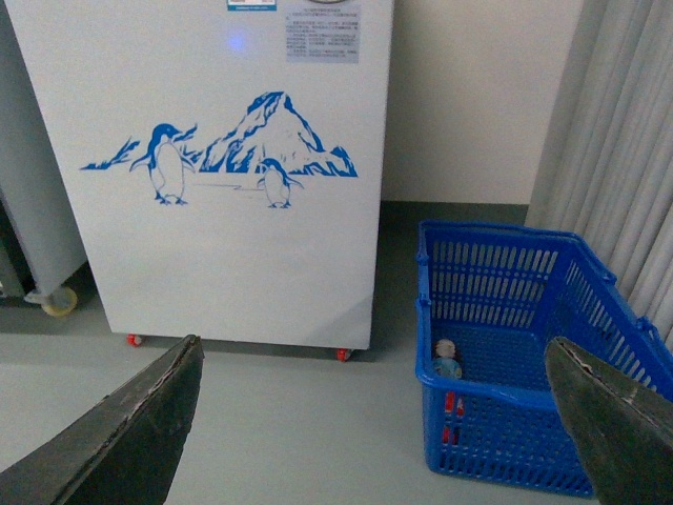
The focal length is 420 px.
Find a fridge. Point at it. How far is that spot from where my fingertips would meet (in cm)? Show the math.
Where the fingertips would meet: pixel (369, 352), depth ~ 10.0 cm
Fridge: pixel (216, 126), depth ~ 62.1 cm
Ahead = object depth - fingertip depth = 62.1 - 10.0 = 52.1 cm
Right of the fingertips ~ -18.7 cm
Down from the fingertips ~ -21.8 cm
Total distance = sqrt(ahead**2 + right**2 + down**2) = sqrt(52.1**2 + (-18.7)**2 + (-21.8)**2) = 59.5 cm
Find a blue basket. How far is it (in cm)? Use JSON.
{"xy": [503, 288], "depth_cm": 91.1}
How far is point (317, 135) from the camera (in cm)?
62.1
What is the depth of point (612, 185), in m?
0.800
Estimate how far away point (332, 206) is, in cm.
67.9
